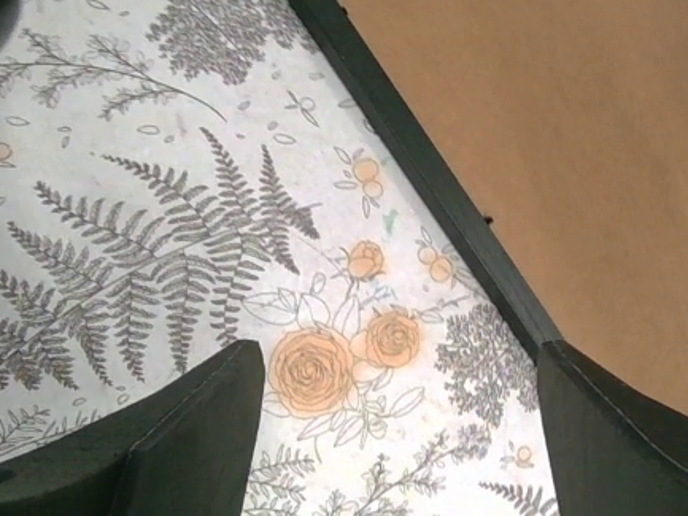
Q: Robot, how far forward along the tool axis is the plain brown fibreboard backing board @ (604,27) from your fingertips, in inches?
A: Roughly 10.4 inches
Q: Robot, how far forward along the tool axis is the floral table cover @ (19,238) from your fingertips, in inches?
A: Roughly 4.1 inches
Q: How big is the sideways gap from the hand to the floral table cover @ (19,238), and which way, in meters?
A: Left by 0.158 meters
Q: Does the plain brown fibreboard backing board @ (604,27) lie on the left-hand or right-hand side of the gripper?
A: Right
